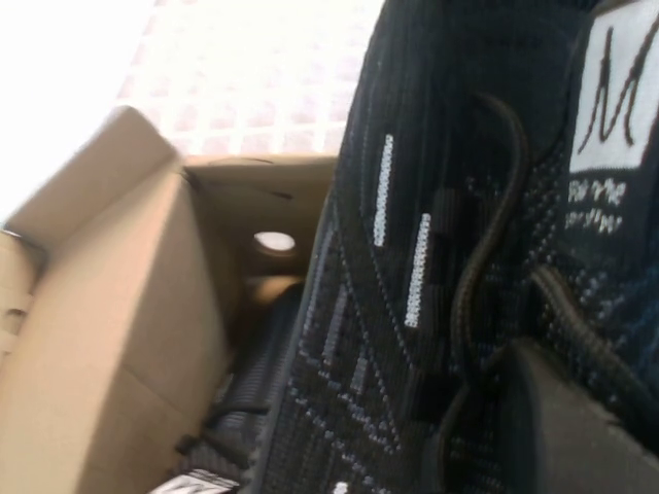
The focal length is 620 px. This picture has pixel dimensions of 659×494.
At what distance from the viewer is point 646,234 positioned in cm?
9.7

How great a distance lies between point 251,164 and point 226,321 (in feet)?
0.402

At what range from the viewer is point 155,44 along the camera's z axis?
66.8 cm

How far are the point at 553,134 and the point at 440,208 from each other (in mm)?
27

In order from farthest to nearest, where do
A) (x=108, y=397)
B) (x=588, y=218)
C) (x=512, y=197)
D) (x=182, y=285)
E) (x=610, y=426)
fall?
(x=182, y=285) > (x=108, y=397) > (x=512, y=197) > (x=588, y=218) > (x=610, y=426)

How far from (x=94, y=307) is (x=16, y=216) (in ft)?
0.489

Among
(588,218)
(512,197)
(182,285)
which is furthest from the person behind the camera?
(182,285)

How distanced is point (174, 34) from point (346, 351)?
62.0 centimetres

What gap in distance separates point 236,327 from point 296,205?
109mm

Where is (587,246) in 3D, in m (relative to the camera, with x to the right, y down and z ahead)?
(0.046, -0.003, 0.110)

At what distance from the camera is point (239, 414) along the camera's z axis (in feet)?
1.124

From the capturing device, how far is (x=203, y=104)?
0.600 m

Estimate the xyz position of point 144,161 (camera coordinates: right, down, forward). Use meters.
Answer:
(-0.113, -0.063, 0.392)

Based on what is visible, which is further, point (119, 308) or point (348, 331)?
point (119, 308)

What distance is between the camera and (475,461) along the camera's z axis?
0.389 feet

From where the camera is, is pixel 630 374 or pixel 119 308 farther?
pixel 119 308

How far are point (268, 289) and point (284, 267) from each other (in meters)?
0.021

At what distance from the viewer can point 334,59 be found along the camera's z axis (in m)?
0.592

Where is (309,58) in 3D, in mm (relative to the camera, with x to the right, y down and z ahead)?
(-16, -194, 600)

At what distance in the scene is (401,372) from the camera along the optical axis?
12.7 cm

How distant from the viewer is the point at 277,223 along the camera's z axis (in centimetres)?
41.4

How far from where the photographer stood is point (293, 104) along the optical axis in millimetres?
572

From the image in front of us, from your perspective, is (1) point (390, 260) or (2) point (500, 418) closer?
(2) point (500, 418)
